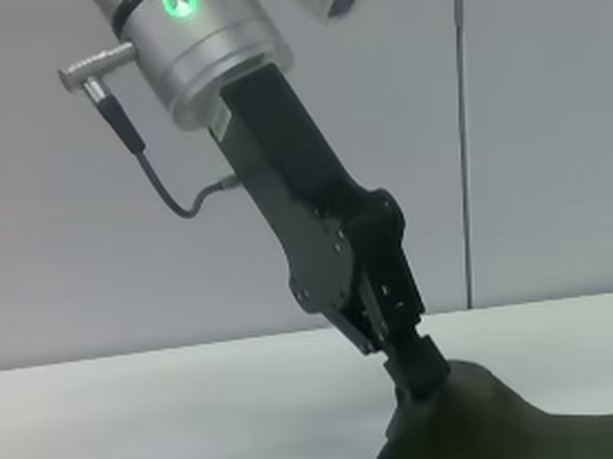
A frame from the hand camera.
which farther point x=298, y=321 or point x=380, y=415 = point x=298, y=321
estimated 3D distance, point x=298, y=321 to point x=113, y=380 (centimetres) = 13.3
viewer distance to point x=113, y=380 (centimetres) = 78.3
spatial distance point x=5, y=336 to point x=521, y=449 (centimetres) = 35.1
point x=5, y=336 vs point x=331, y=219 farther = point x=5, y=336
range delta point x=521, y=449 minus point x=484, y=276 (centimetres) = -27.7
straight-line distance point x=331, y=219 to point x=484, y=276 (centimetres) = 33.4
